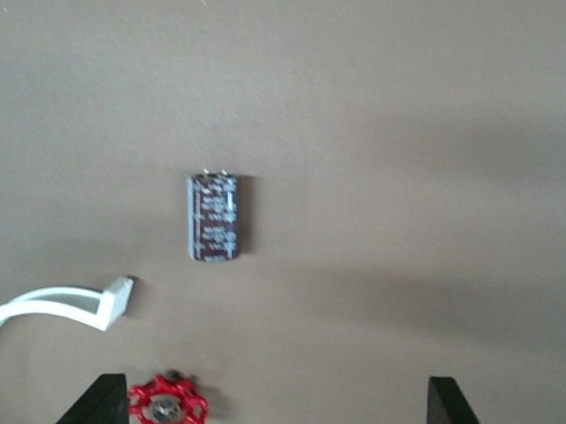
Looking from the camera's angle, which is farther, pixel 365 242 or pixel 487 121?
pixel 365 242

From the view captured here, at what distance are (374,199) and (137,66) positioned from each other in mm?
157

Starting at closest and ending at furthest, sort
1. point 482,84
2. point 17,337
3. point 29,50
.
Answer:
point 482,84 < point 29,50 < point 17,337

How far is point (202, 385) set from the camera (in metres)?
0.325

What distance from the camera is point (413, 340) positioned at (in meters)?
0.295

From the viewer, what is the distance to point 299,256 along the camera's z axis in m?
0.300

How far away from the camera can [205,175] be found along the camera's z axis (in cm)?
28.2

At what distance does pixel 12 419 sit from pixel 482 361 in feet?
1.028

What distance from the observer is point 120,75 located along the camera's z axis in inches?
11.91

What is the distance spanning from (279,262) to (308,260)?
0.017 metres

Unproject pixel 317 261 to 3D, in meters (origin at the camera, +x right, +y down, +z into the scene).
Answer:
(0.021, 0.029, 0.298)

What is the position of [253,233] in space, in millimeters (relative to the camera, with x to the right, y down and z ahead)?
(-17, 13, 303)

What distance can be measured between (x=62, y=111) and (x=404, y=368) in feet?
0.840

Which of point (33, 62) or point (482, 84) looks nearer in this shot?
point (482, 84)

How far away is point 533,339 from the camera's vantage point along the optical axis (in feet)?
0.924

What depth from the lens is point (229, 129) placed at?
0.969 ft

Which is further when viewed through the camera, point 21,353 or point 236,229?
point 21,353

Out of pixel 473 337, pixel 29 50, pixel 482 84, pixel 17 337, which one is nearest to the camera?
pixel 482 84

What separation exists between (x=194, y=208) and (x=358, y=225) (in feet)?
0.303

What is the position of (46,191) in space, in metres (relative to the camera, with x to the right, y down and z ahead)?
(-0.146, -0.013, 0.324)

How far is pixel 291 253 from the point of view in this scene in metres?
0.300

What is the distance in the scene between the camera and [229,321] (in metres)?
0.315

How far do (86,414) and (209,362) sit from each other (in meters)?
0.199
